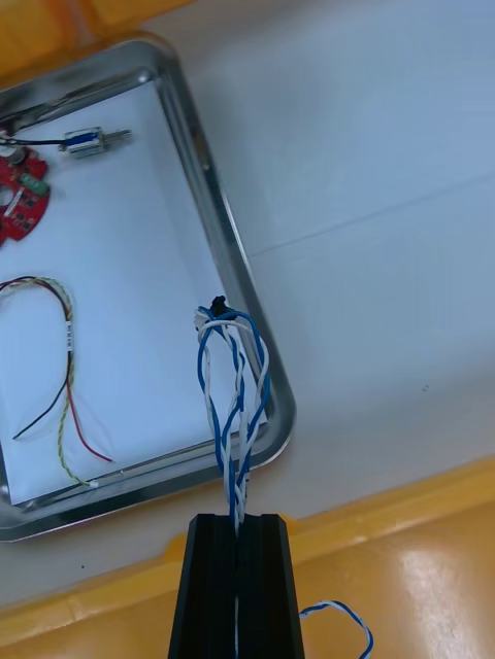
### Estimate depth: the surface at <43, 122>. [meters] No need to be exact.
roughly 0.34 meters

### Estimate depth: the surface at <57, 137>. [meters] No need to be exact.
roughly 0.34 meters

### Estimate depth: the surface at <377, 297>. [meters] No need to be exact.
roughly 0.32 meters

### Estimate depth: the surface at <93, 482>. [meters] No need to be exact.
roughly 0.31 meters

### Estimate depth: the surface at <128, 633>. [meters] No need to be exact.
roughly 0.31 meters

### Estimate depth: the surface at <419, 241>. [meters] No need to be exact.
roughly 0.32 meters

